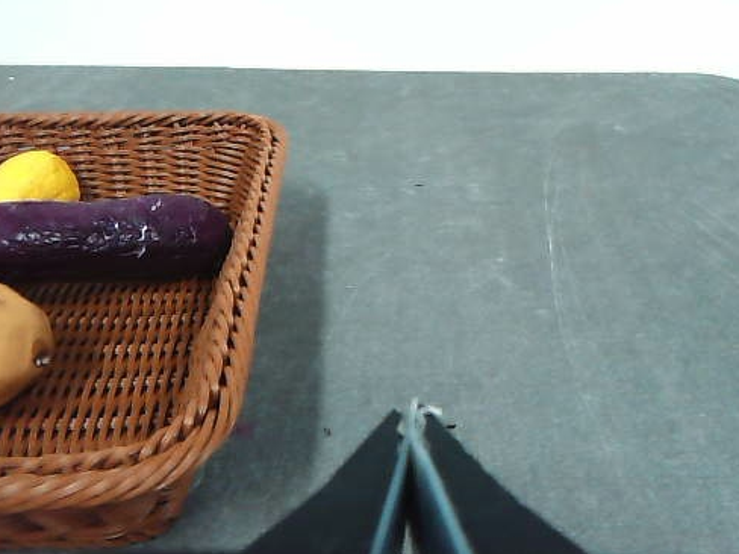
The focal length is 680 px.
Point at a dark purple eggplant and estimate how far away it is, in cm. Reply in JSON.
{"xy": [152, 235], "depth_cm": 31.9}
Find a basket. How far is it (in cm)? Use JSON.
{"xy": [84, 462], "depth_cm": 19.6}
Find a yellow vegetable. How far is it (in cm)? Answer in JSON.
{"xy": [31, 174], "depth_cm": 35.9}
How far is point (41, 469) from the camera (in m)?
0.192
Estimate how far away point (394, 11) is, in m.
0.682
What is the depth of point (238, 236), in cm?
29.7
